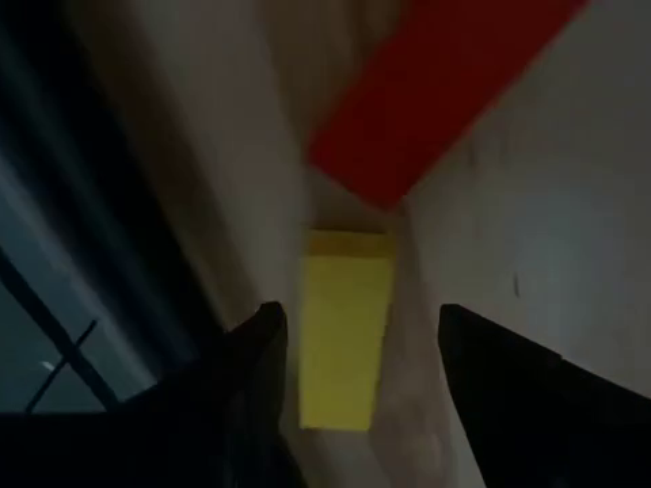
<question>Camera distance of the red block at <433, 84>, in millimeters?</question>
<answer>86 mm</answer>
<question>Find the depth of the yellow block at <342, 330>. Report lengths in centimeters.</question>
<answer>12 cm</answer>
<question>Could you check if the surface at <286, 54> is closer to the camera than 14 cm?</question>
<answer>yes</answer>
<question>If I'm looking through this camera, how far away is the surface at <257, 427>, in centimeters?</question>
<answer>7 cm</answer>
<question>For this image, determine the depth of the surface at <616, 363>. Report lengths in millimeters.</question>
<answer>144 mm</answer>
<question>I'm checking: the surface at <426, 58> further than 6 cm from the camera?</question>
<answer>yes</answer>
